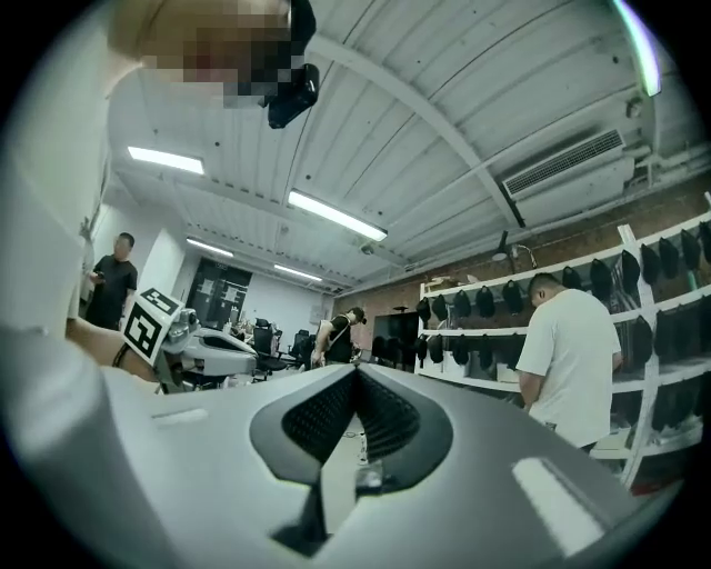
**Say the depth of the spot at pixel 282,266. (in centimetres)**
Estimated at 377.4 centimetres.

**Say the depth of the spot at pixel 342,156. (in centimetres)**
Estimated at 138.0 centimetres.

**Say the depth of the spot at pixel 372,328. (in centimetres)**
Estimated at 357.7 centimetres.

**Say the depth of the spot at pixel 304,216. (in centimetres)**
Estimated at 229.8 centimetres.

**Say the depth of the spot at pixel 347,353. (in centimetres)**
Estimated at 194.0 centimetres.

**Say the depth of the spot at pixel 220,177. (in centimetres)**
Estimated at 163.8 centimetres.

